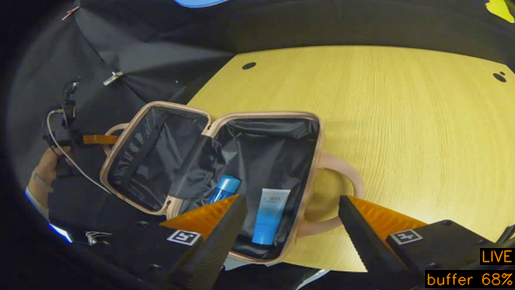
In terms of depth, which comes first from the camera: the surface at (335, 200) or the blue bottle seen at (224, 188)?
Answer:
the surface at (335, 200)
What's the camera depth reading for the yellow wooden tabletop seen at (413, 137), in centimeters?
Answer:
approximately 25 centimeters
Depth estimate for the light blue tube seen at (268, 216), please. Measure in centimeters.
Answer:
approximately 27 centimeters
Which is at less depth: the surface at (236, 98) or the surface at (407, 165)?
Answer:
the surface at (407, 165)
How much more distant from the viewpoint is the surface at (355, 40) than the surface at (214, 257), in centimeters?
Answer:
approximately 35 centimeters
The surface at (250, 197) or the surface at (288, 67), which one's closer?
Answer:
the surface at (250, 197)
